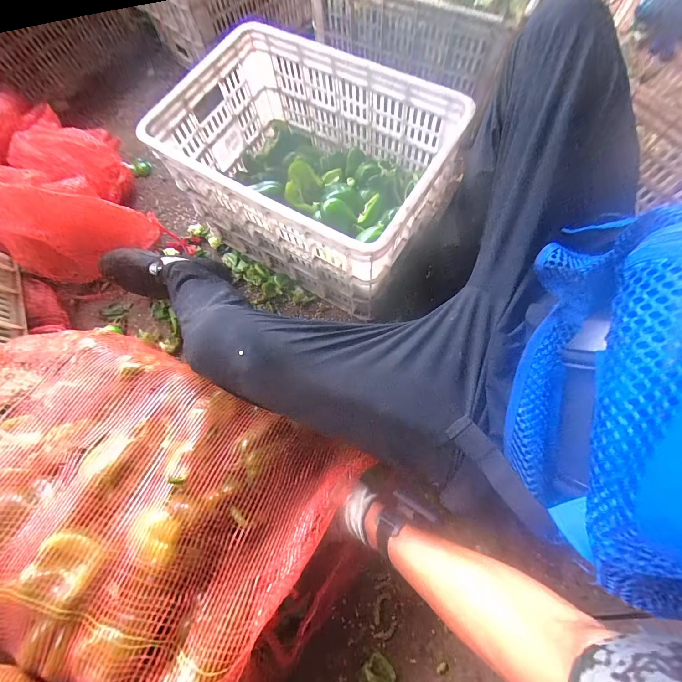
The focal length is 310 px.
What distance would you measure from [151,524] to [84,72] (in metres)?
1.403

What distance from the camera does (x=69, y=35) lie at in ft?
3.219

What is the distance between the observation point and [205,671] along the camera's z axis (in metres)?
0.342

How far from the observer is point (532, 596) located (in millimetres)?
294

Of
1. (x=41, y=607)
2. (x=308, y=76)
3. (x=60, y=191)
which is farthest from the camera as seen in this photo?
(x=60, y=191)

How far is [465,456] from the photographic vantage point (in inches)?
14.30

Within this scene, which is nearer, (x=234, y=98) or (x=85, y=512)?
(x=85, y=512)

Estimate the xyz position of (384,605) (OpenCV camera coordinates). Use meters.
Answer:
(0.079, 0.479, 0.568)

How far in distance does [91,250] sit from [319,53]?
65.4cm

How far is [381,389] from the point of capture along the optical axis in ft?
1.242

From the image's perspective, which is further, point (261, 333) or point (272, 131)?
point (272, 131)

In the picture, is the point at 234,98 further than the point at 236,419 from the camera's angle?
Yes

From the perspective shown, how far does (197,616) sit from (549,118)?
0.753 m

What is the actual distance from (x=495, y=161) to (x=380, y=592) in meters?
0.755

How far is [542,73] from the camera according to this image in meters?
0.414

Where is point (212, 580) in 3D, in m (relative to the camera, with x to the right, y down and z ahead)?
(-0.157, 0.292, 0.383)

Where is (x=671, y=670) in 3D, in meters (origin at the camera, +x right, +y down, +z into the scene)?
(0.173, 0.172, 0.164)

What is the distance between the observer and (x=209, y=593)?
37.8 centimetres

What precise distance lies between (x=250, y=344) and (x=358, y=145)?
1.866 feet

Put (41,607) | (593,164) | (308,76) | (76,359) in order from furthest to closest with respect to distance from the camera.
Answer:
(308,76), (76,359), (593,164), (41,607)

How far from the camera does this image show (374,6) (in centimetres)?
67.3

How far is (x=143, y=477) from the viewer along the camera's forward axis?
426 mm

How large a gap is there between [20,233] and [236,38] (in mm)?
632
